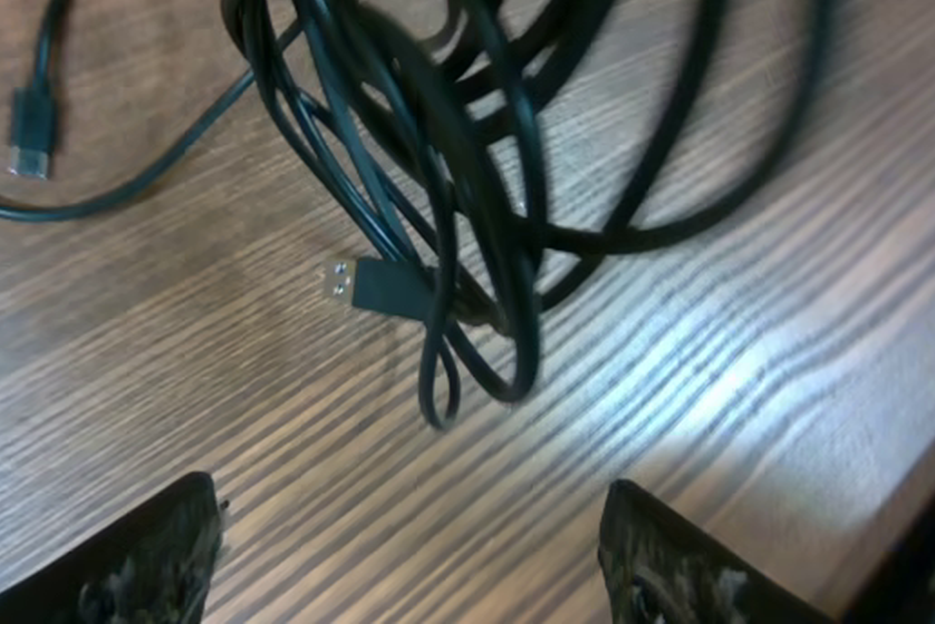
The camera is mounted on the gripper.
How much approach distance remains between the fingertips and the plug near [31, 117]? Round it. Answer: About 10 cm, forward only.
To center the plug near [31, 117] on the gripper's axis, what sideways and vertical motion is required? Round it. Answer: You'd go 11 cm left and 5 cm up.
